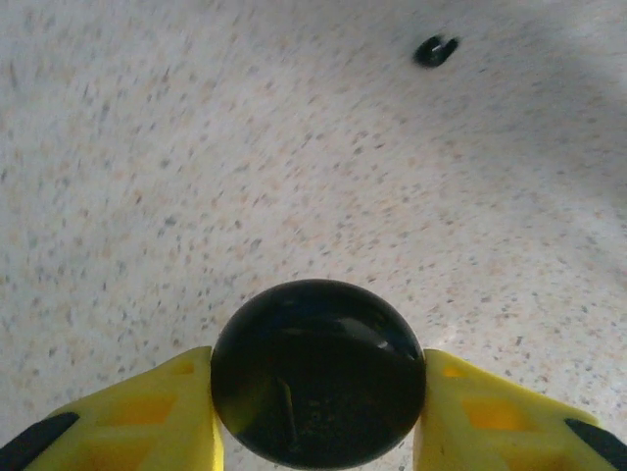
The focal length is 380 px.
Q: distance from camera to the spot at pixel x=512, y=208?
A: approximately 21.2 cm
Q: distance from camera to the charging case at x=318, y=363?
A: approximately 7.5 cm
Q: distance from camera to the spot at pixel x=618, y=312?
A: approximately 21.8 cm
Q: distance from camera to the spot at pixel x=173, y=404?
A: approximately 6.8 cm
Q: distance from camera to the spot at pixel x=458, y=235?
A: approximately 20.1 cm
